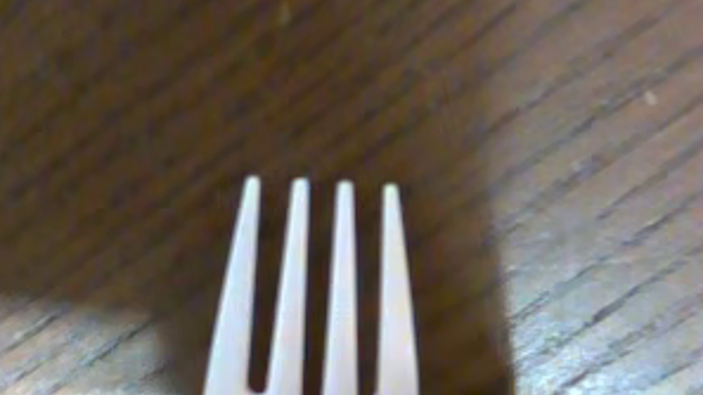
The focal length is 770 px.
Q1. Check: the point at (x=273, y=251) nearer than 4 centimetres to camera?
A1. no

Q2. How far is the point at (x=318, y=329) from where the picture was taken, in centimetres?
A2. 9.5 centimetres

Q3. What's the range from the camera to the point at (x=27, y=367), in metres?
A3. 0.092 metres

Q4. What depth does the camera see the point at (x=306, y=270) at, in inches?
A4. 3.6 inches

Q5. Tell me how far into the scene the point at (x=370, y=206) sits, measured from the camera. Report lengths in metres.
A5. 0.090 metres

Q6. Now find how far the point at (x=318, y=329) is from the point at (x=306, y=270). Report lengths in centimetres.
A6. 0.8 centimetres

